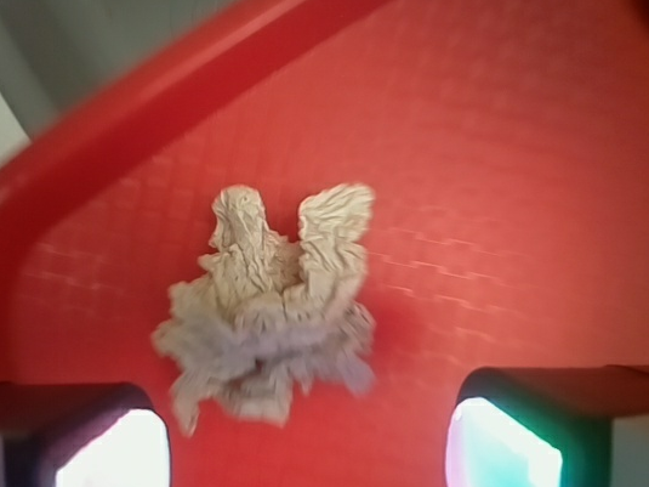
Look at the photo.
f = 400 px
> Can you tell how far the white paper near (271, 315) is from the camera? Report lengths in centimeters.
~8.6 cm
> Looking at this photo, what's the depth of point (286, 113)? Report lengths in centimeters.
~12.2 cm
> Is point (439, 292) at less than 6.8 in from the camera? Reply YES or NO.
YES
